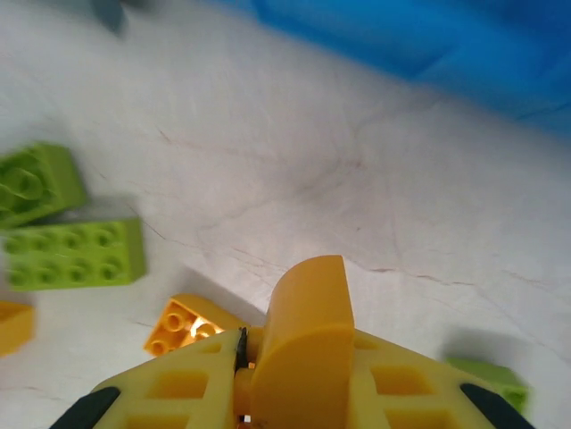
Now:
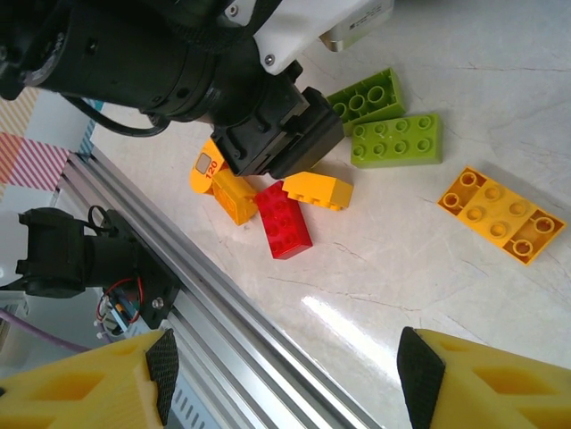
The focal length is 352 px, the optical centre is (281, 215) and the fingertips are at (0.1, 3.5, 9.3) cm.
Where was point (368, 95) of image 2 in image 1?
[12, 183]
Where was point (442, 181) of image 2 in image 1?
[153, 300]
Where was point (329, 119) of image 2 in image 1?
out of view
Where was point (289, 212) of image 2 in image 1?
out of view
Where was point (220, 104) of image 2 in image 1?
out of view
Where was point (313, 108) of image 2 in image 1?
out of view
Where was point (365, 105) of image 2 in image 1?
[12, 199]
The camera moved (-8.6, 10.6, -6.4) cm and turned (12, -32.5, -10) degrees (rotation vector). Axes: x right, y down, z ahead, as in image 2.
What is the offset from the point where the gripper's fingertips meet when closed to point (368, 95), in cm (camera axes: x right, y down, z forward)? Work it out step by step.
In image 1: (12, 183)
Lens distortion: small
Without the rotation = (12, 183) rotated by (-12, 32.5, 10) degrees = (253, 236)
Parallax in y = 236 - 95 = 141 px
Pixels from centre = 236 - 215 = 21 px
Depth = (focal length × move down - pixels from centre × move ahead) / parallax = (352 × 10.6 - 21 × (-6.4)) / 141 = (3731.2 - (-134.4)) / 141 = 3865.6 / 141 = 27.4 cm
Right of the camera = (x - centre x) × depth / focal length = (368 - 281) × 27.4 / 352 = 6.8 cm
Down from the camera = (y - centre y) × depth / focal length = (95 - 215) × 27.4 / 352 = -9.3 cm
Offset = (right, down, depth) - fingertips = (6.8, -9.3, 27.4) - (0.1, 3.5, 9.3) = (6.7, -12.8, 18.1) cm
Between the fingers? no
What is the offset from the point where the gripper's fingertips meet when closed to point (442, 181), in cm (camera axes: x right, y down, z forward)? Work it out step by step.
In image 1: (153, 300)
Lens distortion: small
Without the rotation = (153, 300) rotated by (-12, 32.5, 10) degrees = (337, 371)
Parallax in y = 371 - 181 = 190 px
Pixels from centre = 371 - 215 = 156 px
Depth = (focal length × move down - pixels from centre × move ahead) / parallax = (352 × 10.6 - 156 × (-6.4)) / 190 = (3731.2 - (-998.4)) / 190 = 4729.6 / 190 = 24.9 cm
Right of the camera = (x - centre x) × depth / focal length = (442 - 281) × 24.9 / 352 = 11.4 cm
Down from the camera = (y - centre y) × depth / focal length = (181 - 215) × 24.9 / 352 = -2.4 cm
Offset = (right, down, depth) - fingertips = (11.4, -2.4, 24.9) - (0.1, 3.5, 9.3) = (11.3, -5.9, 15.6) cm
Between the fingers? no
